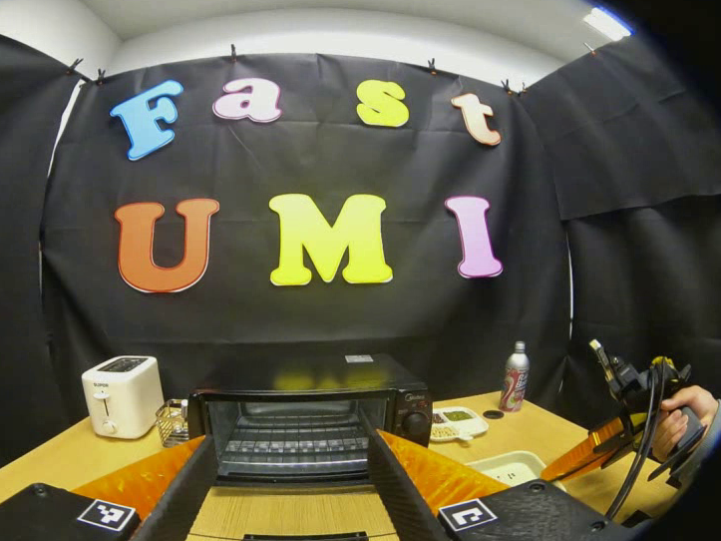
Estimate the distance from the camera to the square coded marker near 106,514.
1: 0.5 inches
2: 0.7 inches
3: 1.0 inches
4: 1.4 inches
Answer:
4
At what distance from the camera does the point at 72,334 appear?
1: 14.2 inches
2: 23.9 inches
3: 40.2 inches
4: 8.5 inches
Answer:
2
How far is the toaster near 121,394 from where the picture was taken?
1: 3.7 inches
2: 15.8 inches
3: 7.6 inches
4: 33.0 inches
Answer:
2
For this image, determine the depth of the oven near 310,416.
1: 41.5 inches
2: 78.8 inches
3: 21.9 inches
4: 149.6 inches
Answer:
3
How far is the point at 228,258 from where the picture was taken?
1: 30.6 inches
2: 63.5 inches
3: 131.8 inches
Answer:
1
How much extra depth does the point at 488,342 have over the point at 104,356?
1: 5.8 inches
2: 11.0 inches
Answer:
2
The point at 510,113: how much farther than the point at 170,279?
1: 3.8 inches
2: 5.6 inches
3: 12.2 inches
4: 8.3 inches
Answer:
3
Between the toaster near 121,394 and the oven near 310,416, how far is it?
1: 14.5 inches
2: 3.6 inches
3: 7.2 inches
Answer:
1
